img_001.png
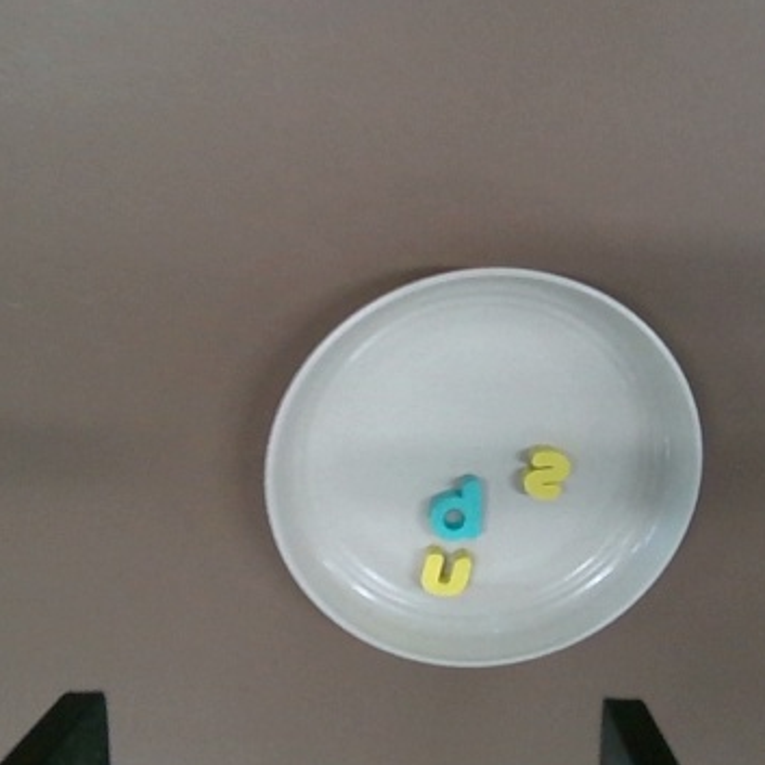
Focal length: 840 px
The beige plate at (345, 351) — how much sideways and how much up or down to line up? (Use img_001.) left by 1.8 cm; up by 6.1 cm
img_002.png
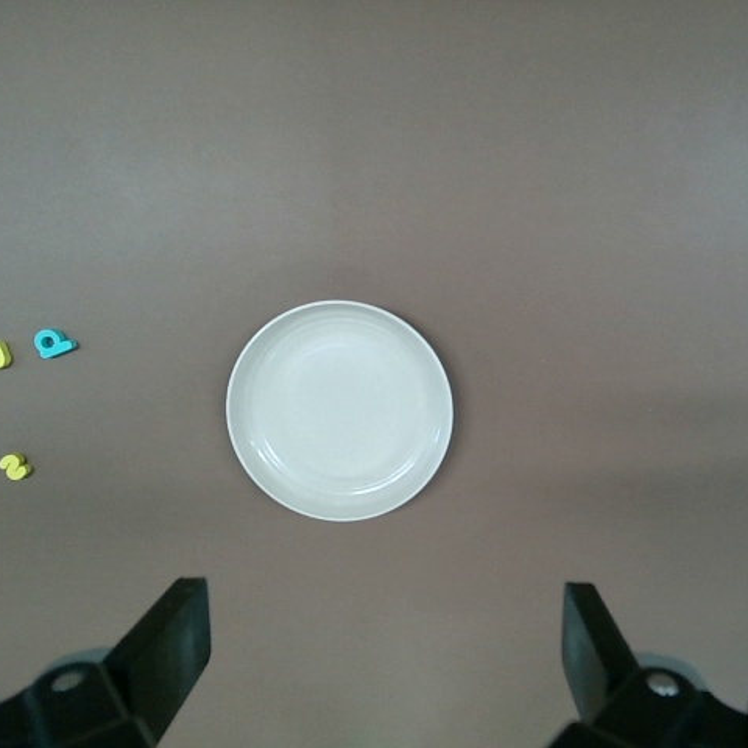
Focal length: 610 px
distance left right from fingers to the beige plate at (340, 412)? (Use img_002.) left by 6.7 cm
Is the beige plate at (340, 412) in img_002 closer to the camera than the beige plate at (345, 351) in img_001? nope
